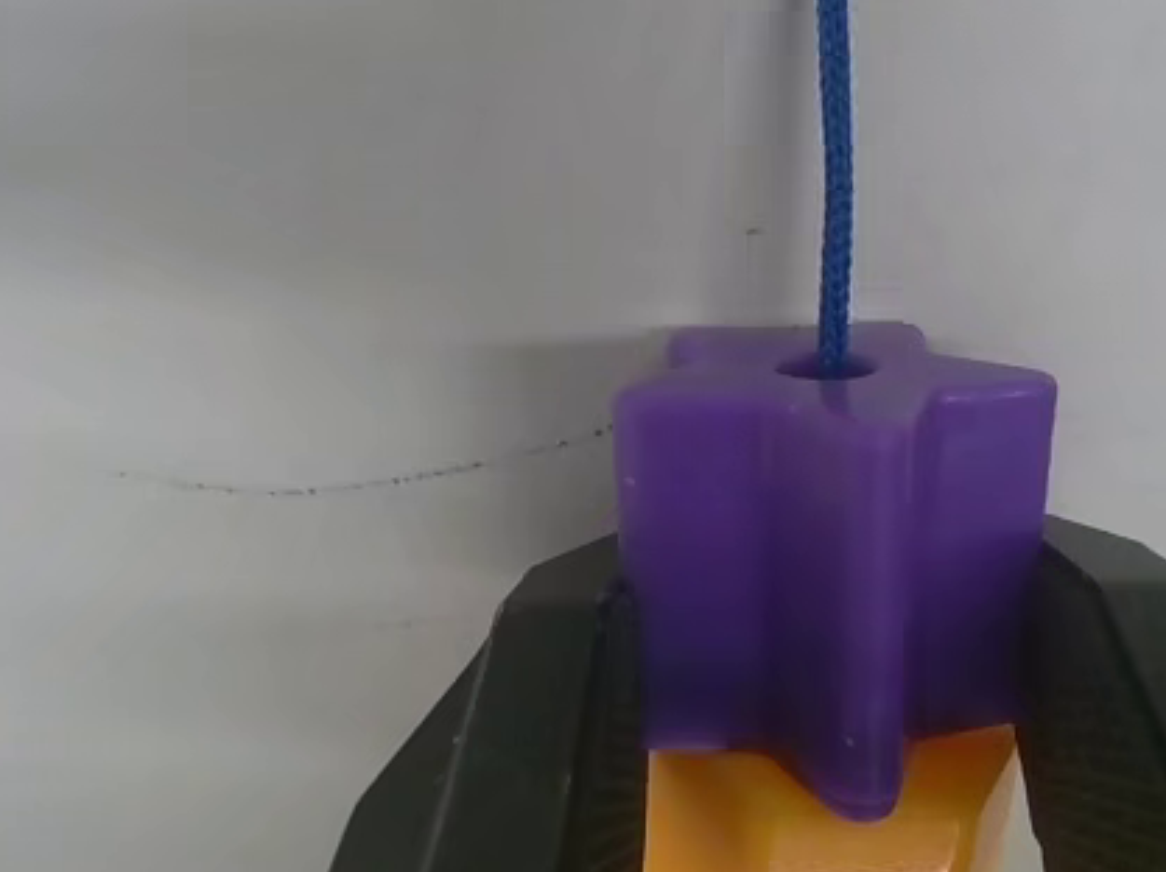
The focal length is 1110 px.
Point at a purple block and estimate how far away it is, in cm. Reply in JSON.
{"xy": [826, 535], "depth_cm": 7.5}
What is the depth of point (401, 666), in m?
0.114
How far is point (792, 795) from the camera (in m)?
0.088
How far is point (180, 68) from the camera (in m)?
0.094
